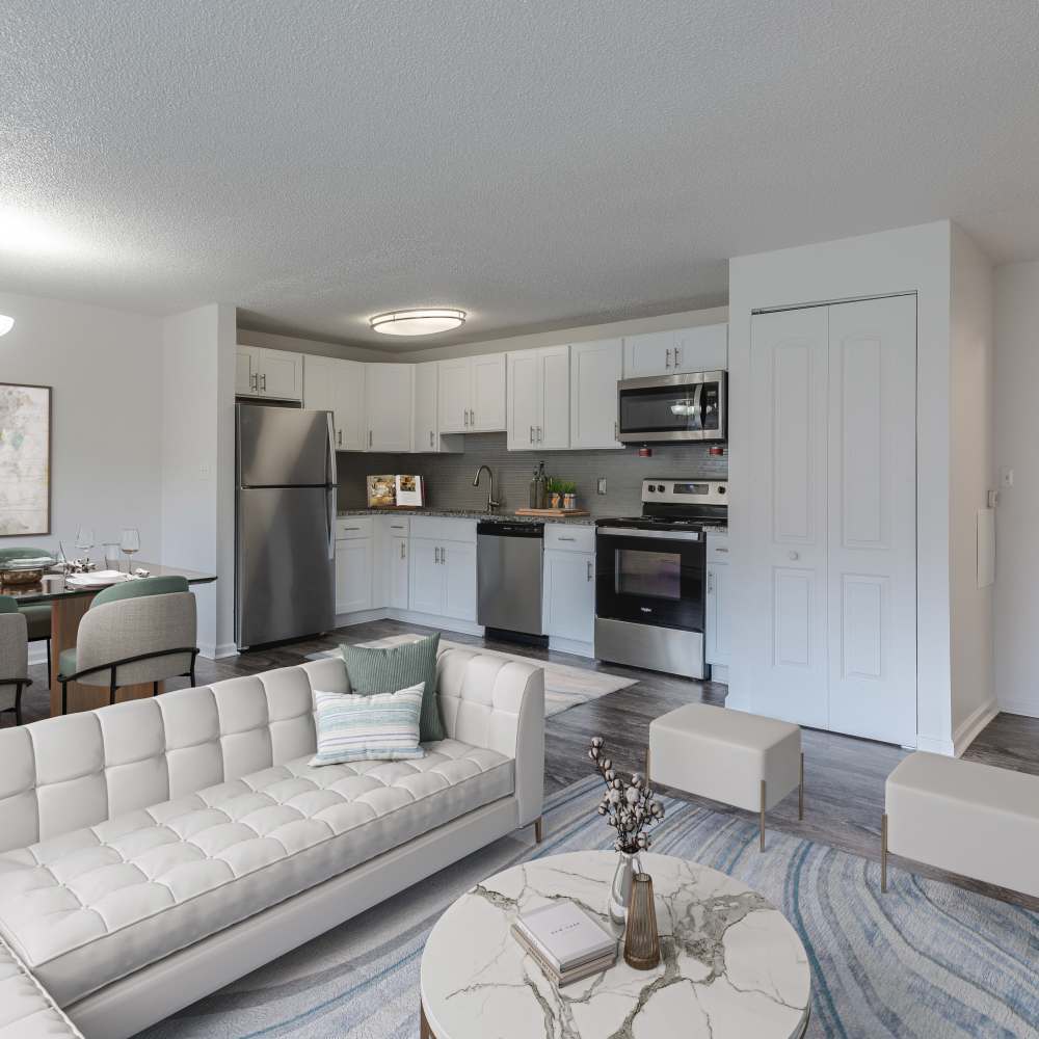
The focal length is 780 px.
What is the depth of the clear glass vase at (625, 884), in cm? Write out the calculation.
Edge pixels: (630, 854), (614, 921)
True size ≈ 14.7 cm
Apparent size = √((630 - 614)² + (921 - 854)²) = 69 px
Depth = focal length · true size / apparent size = 780 · 14.7 / 69 = 166.2 cm
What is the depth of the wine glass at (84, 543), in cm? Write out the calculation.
Edge pixels: (87, 528), (83, 561)
True size ≈ 17.9 cm
Apparent size = √((87 - 83)² + (561 - 528)²) = 33 px
Depth = focal length · true size / apparent size = 780 · 17.9 / 33 = 423.1 cm
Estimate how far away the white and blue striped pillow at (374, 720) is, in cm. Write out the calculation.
Edge pixels: (314, 727), (420, 720)
True size ≈ 34.3 cm
Apparent size = √((420 - 314)² + (727 - 720)²) = 106 px
Depth = focal length · true size / apparent size = 780 · 34.3 / 106 = 252.4 cm
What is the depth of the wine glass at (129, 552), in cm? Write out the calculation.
Edge pixels: (130, 528), (130, 576)
True size ≈ 23.9 cm
Apparent size = 576 - 528 = 48 px
Depth = focal length · true size / apparent size = 780 · 23.9 / 48 = 388.4 cm
